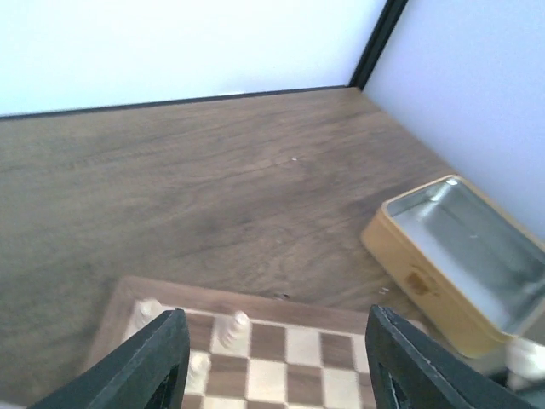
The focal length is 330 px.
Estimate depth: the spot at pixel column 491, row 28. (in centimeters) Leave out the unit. 55.9
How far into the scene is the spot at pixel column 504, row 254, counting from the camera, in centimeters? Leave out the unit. 45.4
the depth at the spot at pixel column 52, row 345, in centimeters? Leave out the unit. 25.4
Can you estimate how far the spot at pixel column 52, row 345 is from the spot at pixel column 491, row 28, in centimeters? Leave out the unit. 74.1
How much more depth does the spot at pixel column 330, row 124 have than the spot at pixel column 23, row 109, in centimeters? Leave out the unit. 16.5
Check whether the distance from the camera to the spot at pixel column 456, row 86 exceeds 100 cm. no
